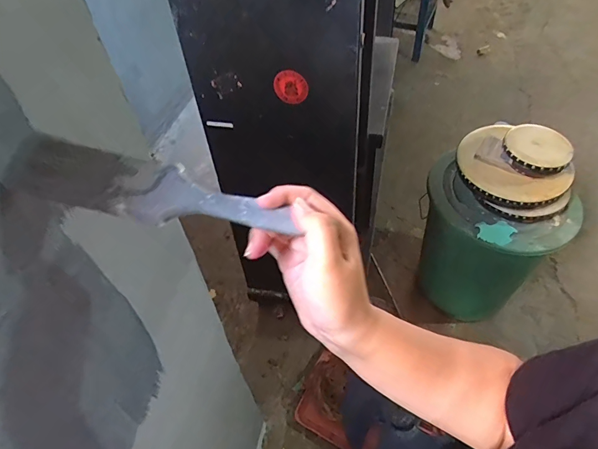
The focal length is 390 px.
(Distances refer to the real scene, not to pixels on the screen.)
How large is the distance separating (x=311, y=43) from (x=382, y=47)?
739 mm

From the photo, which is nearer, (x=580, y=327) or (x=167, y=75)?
(x=580, y=327)

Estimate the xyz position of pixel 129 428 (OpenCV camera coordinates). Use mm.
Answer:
(-207, 254, 524)

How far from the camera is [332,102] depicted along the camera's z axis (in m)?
0.920

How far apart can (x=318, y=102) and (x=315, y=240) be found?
703 millimetres

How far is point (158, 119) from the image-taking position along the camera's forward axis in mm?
2405

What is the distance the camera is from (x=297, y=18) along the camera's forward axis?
2.648 ft

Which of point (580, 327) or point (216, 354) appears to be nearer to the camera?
point (216, 354)

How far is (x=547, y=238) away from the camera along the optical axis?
1117 millimetres

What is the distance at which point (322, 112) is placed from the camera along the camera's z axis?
949 millimetres

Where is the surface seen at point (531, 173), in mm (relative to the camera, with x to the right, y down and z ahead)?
(675, -148, 1063)

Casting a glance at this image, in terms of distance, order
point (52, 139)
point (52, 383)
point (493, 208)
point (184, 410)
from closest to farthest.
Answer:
point (52, 139), point (52, 383), point (493, 208), point (184, 410)

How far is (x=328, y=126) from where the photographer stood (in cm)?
97.9

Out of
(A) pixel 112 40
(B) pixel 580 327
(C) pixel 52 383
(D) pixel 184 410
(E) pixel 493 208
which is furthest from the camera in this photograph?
(A) pixel 112 40

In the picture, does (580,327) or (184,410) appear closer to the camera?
(184,410)

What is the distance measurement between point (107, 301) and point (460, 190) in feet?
3.713

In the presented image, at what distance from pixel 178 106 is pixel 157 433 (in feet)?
5.808

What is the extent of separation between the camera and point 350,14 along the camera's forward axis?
2.489 feet

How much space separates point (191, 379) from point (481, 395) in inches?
46.65

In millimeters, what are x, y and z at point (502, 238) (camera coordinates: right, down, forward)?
(615, 43, 1118)

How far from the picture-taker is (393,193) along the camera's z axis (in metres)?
1.913

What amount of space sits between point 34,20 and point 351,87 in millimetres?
675

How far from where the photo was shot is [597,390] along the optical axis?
0.778ft
